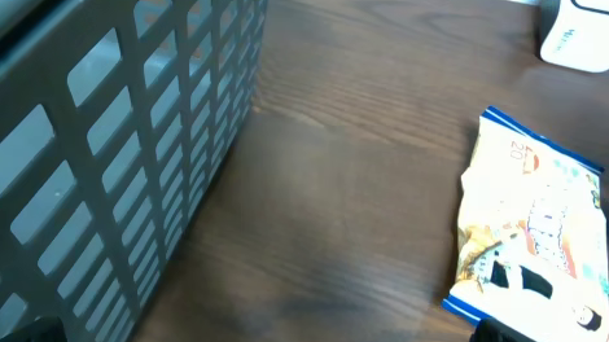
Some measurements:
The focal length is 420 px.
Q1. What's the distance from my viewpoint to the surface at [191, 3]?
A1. 17.0 centimetres

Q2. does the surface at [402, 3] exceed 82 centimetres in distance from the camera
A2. no

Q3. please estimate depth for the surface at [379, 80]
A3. 49.6 centimetres

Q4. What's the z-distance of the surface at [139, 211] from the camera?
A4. 20.0 centimetres

